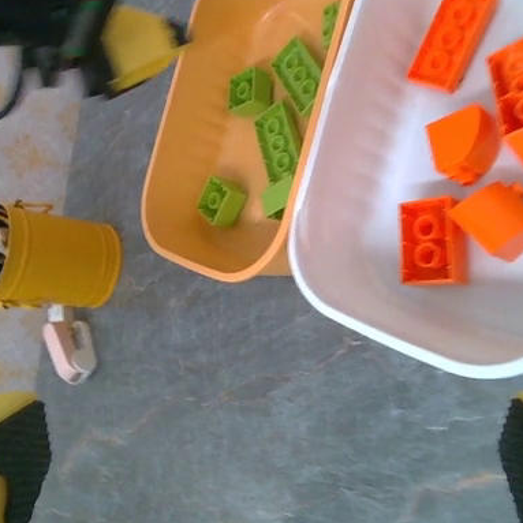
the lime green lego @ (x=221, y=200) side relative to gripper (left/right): Left.
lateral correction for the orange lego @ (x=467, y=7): Right.
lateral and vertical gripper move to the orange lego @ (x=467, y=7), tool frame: Right: 5 inches, then up: 2 inches.
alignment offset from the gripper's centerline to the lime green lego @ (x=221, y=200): Left: 2 inches, then down: 4 inches.
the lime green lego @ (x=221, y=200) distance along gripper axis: 13 inches.
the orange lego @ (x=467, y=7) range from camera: 13 inches.
